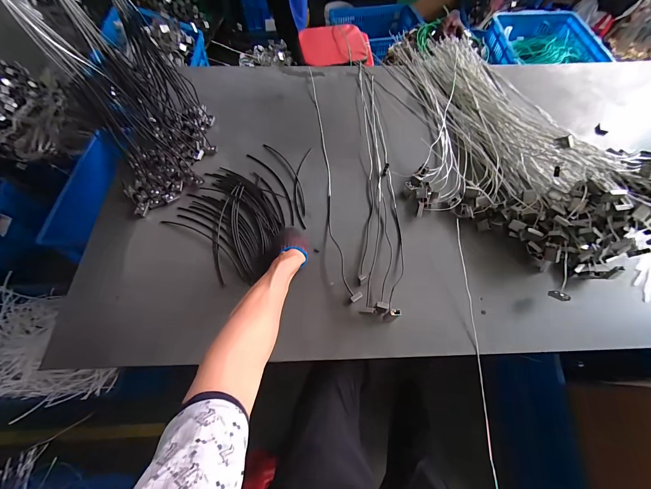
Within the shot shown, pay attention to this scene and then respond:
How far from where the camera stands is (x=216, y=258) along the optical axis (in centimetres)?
67.7

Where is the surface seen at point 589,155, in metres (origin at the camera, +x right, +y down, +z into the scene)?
(0.622, -0.209, 0.671)

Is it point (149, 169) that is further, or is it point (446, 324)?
point (149, 169)

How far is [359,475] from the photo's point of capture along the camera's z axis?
1.758 feet

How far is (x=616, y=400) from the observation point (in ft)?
2.338

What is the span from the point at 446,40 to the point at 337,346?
1290mm

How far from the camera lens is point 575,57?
138.0 cm

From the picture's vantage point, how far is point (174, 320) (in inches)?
23.41

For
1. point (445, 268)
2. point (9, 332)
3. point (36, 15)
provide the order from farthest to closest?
point (9, 332)
point (445, 268)
point (36, 15)

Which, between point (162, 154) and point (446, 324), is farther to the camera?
point (162, 154)

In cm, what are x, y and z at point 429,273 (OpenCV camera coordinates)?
(24.2, 6.8, 66.5)

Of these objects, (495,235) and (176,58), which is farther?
(176,58)

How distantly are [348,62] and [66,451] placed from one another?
1668mm

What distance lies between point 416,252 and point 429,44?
99.8 cm

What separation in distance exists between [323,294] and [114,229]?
55.9 centimetres

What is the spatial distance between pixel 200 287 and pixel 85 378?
697 mm

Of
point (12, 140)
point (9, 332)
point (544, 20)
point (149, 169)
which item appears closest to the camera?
point (149, 169)

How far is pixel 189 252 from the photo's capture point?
0.665 m

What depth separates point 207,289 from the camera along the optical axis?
0.650 metres

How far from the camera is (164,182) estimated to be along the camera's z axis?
2.479ft

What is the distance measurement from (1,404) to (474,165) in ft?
5.438

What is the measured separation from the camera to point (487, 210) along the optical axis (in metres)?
0.721

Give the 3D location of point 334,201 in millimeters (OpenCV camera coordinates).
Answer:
(25, -115, 762)
